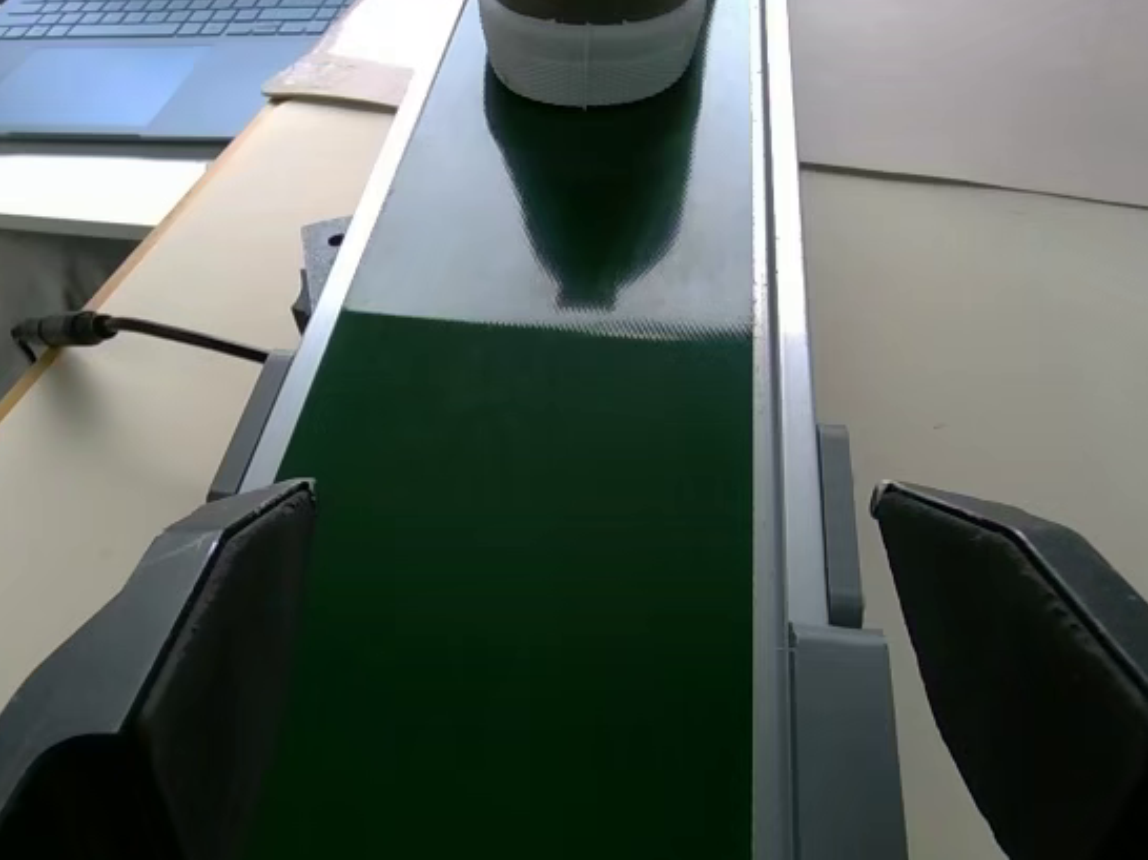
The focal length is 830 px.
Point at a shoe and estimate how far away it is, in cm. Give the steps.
Location: (583, 34)
Opposite edges: (484, 34), (699, 34)
Size in the image = 699 − 484 = 215 px
True size ≈ 5.0 cm
Distance = focal length × true size ÷ size in the image = 830 × 5.0 ÷ 215 = 19.3 cm
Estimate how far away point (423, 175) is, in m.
0.186
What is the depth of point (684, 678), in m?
0.120
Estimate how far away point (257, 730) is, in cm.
7.7
